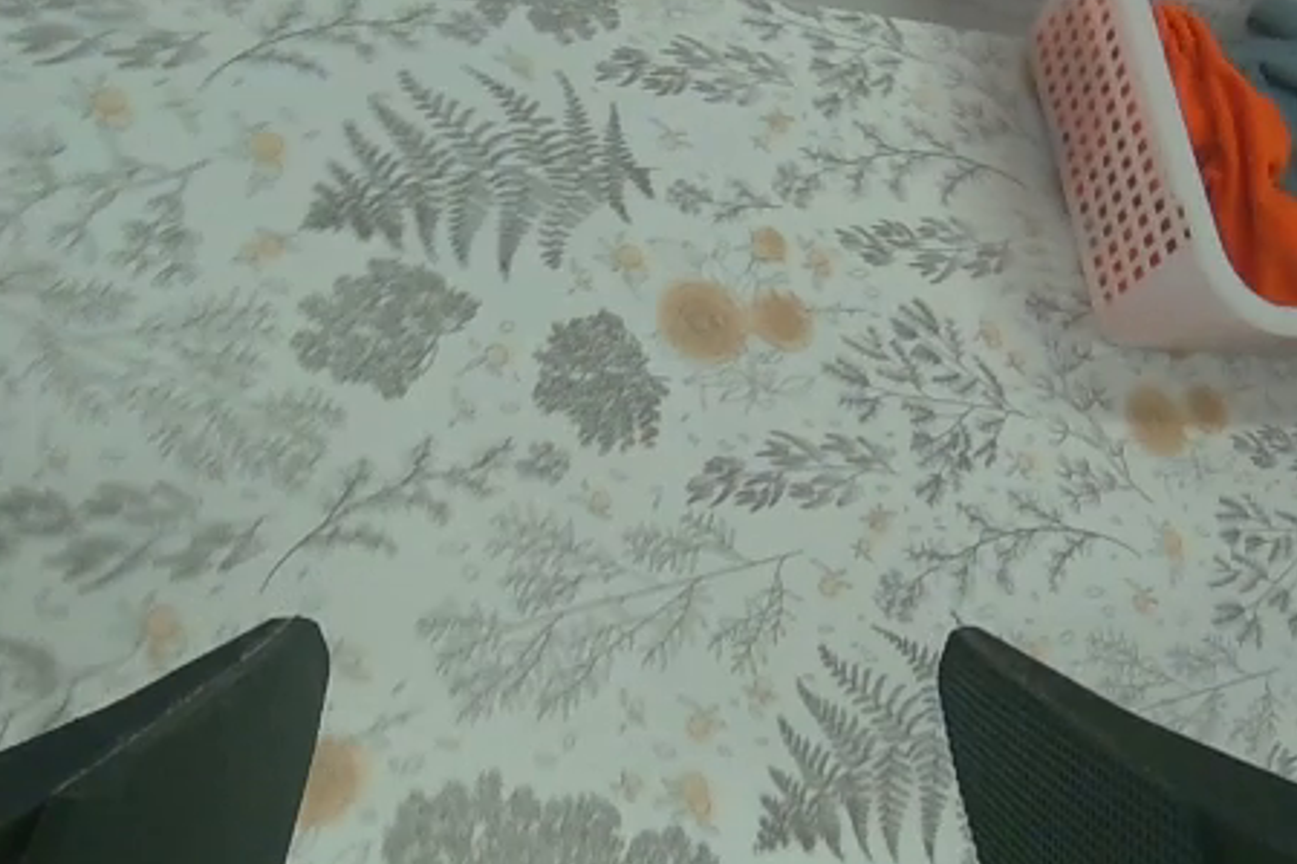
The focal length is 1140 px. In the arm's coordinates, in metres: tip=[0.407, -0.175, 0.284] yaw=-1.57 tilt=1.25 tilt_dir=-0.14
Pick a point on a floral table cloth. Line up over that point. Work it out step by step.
Floral table cloth: at (613, 345)
Where the gripper would land: (319, 809)
Gap right in the picture ~ 0.101 m
Gap up in the picture ~ 0.194 m
Picture right, in the arm's axes = (cos(yaw), sin(yaw)) = (cos(-1.57), sin(-1.57)) = (0.001, -1.000)
Picture up, in the arm's axes = (-sin(yaw), cos(yaw)) = (1.000, 0.001)
Move = gap right * picture right + gap up * picture up = 0.101 * (0.001, -1.000) + 0.194 * (1.000, 0.001) = (0.194, -0.101) m
New position = tip + move = (0.407, -0.175) + (0.194, -0.101) = (0.601, -0.276) m
Length of the move = sqrt(0.194**2 + (-0.101)**2) = 0.219 m
Lined up before moving (within 0.02 m)? 0.219 >= 0.02, so no
